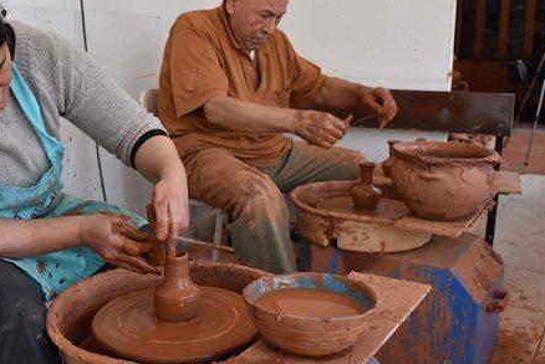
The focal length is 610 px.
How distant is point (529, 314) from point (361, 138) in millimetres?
1116

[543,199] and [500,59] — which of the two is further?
[500,59]

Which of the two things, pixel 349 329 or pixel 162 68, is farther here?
pixel 162 68

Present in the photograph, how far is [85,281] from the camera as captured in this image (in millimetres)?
1350

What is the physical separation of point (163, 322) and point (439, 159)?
1.00 meters

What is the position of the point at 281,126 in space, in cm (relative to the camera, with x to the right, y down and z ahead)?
(3, -20, 214)

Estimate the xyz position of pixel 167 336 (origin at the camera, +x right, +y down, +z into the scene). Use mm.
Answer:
(-206, 301, 1202)

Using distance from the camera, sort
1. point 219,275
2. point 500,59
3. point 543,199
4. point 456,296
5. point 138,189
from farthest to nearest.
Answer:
point 500,59
point 543,199
point 138,189
point 456,296
point 219,275

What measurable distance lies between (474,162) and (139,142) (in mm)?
995

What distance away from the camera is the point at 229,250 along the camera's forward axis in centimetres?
200

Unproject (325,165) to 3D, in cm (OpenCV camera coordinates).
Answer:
(22, -7, 257)

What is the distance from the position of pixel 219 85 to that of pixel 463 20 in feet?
30.9

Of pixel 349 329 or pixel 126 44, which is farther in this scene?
pixel 126 44

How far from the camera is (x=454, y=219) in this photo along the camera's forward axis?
1915 mm

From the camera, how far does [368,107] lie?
2.67m

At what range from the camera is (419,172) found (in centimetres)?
187

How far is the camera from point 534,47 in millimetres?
9922

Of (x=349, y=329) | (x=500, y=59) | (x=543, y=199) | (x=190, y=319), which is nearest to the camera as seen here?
(x=349, y=329)

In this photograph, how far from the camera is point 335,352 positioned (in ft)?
3.42

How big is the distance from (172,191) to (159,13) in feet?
5.71

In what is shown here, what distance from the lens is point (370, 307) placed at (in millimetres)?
1158

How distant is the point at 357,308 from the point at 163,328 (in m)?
0.39

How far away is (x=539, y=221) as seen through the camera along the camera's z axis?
4072 millimetres
